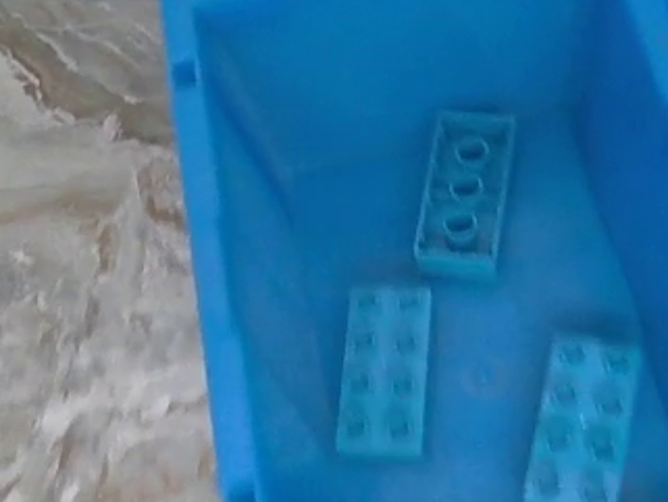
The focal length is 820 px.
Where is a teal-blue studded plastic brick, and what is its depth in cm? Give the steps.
Position in the image: (458, 232)
Edge pixels: (452, 275), (477, 115)
Apparent size = √((477 − 452)² + (275 − 115)²) = 162 px
Real size ≈ 6.7 cm
Depth = focal length × real size / apparent size = 820 × 6.7 / 162 = 33.9 cm
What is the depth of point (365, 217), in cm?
34.8
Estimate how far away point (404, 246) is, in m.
0.341
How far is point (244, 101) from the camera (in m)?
0.300
